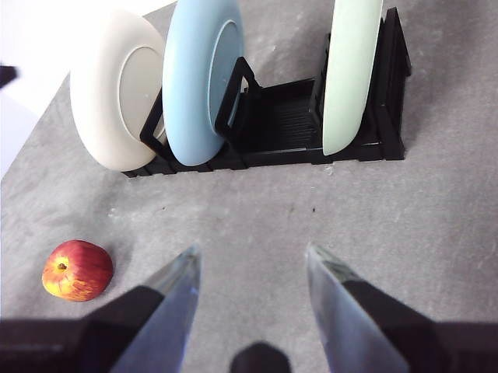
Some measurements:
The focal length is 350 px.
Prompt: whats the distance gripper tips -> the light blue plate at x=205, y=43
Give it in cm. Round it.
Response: 23 centimetres

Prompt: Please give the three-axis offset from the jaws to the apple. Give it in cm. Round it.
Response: Left by 20 centimetres / down by 17 centimetres / forward by 22 centimetres

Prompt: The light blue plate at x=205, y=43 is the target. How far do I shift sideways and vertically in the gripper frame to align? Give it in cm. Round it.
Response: Left by 4 centimetres / up by 8 centimetres

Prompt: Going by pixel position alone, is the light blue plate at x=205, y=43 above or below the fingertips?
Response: Above

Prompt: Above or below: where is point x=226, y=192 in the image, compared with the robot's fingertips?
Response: Above

